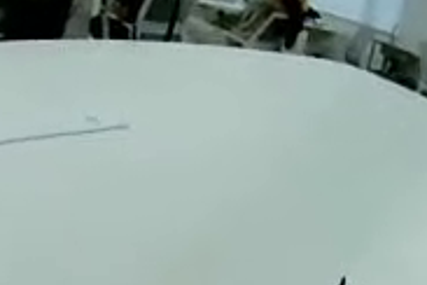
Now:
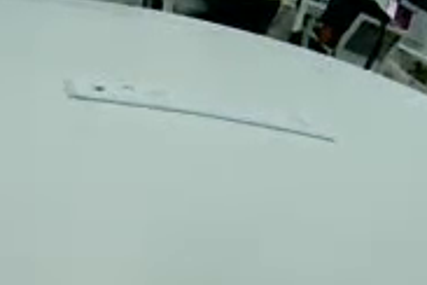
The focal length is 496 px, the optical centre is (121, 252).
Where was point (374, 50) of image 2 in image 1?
[173, 13]
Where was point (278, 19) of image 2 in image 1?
[75, 10]
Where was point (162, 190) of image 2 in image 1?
out of view
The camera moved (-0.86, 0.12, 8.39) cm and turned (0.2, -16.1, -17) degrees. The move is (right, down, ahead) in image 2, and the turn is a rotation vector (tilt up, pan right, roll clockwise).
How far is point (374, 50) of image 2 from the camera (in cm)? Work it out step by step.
Same point in image 1: (173, 13)
Lens distortion: too large to triangulate
Depth: about 269.0 cm
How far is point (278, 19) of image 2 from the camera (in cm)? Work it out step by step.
Same point in image 1: (75, 10)
Lens distortion: too large to triangulate
Depth: about 294.4 cm
